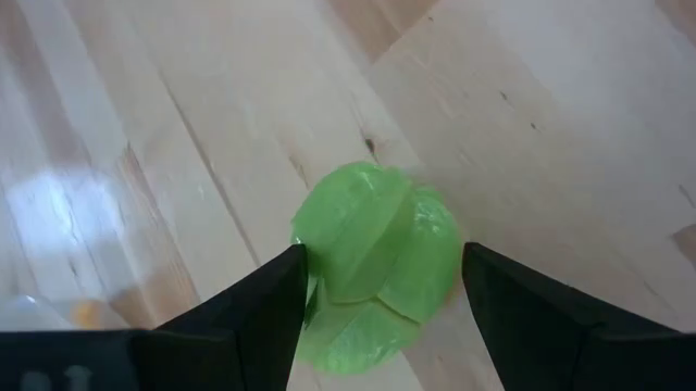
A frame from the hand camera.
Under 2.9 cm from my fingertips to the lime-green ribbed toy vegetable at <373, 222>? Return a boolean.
True

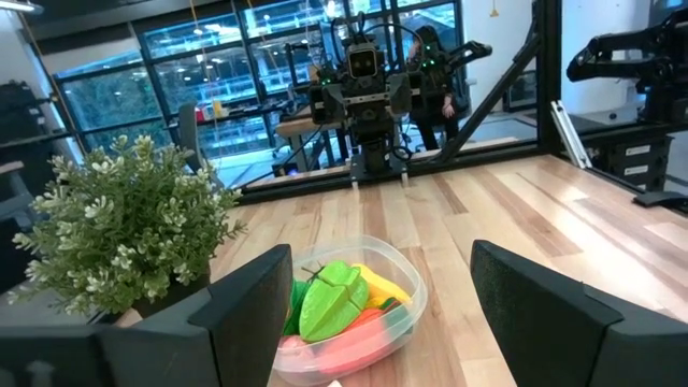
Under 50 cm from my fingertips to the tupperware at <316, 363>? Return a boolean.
True

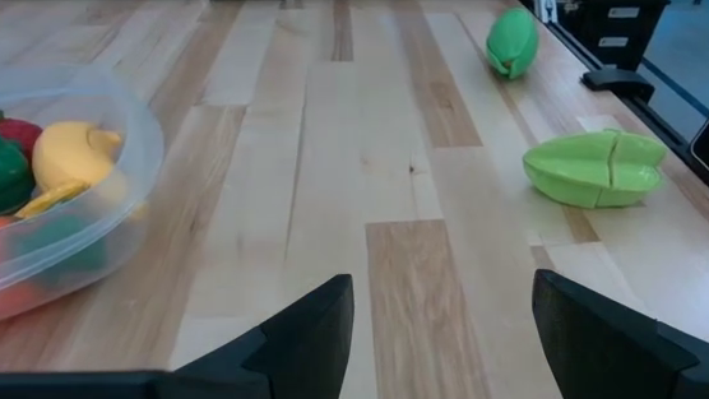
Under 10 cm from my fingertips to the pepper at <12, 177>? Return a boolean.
False

